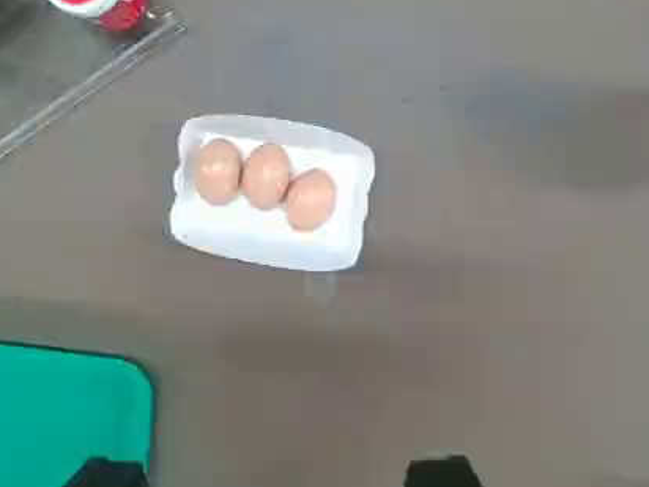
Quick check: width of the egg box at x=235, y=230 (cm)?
17.7 centimeters
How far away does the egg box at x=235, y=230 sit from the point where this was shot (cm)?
55.5 centimeters
